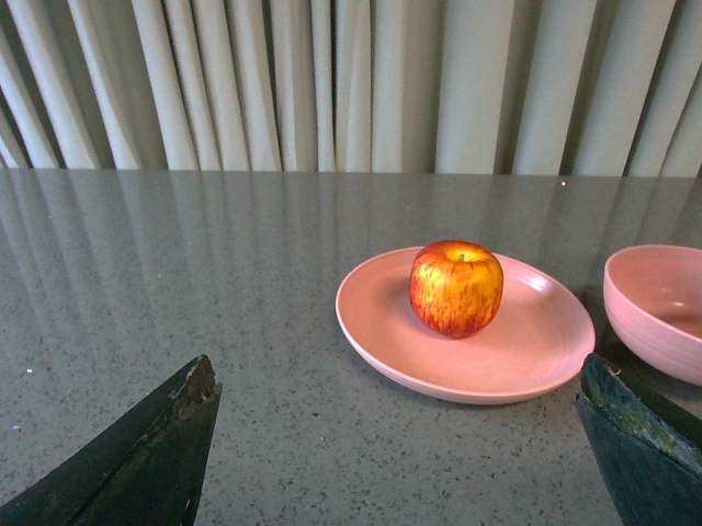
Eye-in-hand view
Q: From this vantage point, how far off is the shallow pink plate at (384, 330) (centimetres)? Don't use digits.
A: thirty-five centimetres
Q: From this vantage point, how far off is the point at (451, 155) (centimetres)? Don't use digits.
A: seventy centimetres
Q: From this vantage point, how far off is the point at (644, 241) (centimetres)? Don't use digits.
A: fifty-one centimetres
Q: From this vantage point, how far off is the deep pink bowl at (653, 297) (centimetres)? Don't use digits.
A: thirty-six centimetres
Q: From this vantage point, how far off is the point at (56, 213) (centimetres)? Don't use digits.
A: fifty-six centimetres
Q: From this vantage point, how far off is the point at (173, 466) (centimetres)? Don't use digits.
A: eight centimetres
Q: 50 centimetres: is the point at (544, 468) farther than that from the camera? (Y/N)
A: N
Q: I'd like to know the distance between the point at (173, 466) and the deep pink bowl at (653, 297). Report lengths in centimetres. Don't use digits.
A: forty centimetres
